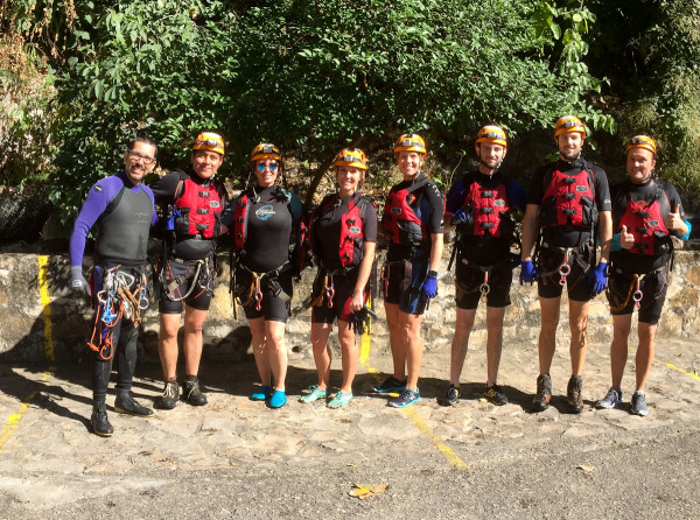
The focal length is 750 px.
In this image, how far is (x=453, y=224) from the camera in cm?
613

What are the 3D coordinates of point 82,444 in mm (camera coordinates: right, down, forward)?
(-1886, 1302, 5316)

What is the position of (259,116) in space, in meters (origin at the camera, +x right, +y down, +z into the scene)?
(-0.91, -1.45, 7.60)

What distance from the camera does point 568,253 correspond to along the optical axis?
19.5ft

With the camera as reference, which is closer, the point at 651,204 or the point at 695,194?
the point at 651,204

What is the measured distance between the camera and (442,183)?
9688 mm

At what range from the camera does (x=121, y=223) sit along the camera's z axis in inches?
221

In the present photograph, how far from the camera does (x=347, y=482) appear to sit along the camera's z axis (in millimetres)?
4859

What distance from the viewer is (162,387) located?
6691mm

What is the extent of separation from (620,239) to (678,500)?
2134mm

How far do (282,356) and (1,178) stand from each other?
19.6ft

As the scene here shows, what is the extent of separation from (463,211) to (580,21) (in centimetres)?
456

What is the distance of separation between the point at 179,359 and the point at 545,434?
142 inches

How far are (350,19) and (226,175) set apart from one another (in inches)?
87.0

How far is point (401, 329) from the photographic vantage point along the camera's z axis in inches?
247

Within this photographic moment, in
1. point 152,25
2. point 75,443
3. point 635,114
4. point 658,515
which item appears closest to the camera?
point 658,515

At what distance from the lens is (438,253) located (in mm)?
6000

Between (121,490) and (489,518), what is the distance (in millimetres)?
2227

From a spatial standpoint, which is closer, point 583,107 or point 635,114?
point 583,107

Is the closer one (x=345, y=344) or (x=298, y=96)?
(x=345, y=344)

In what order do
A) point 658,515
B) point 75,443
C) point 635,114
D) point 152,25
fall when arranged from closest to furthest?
1. point 658,515
2. point 75,443
3. point 152,25
4. point 635,114

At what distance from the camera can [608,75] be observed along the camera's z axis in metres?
12.2

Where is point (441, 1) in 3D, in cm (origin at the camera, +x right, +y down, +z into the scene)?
(90, -254, 743)
